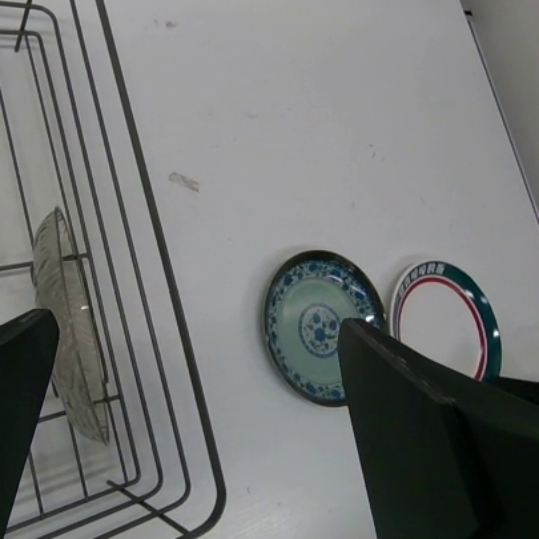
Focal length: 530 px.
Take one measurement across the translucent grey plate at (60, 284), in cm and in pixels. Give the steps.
Physical span ~ 13.1 cm
Edges: (45, 220), (91, 438)
Apparent span = sqrt((91 - 45)**2 + (438 - 220)**2) = 223 px
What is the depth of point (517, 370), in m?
0.643
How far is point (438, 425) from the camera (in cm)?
8.2
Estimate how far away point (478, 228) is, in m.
0.676
